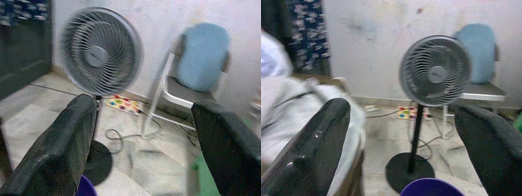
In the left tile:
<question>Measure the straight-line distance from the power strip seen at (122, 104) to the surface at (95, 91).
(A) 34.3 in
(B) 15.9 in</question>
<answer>(A) 34.3 in</answer>
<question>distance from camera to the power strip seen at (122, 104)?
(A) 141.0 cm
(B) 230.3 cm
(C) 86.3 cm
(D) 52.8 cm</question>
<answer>(A) 141.0 cm</answer>
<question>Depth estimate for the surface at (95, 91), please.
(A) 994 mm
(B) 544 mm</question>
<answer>(B) 544 mm</answer>
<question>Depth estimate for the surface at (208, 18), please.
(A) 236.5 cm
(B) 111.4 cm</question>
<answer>(B) 111.4 cm</answer>
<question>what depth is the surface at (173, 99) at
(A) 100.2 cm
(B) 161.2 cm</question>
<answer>(A) 100.2 cm</answer>
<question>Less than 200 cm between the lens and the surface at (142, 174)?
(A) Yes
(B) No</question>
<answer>(A) Yes</answer>
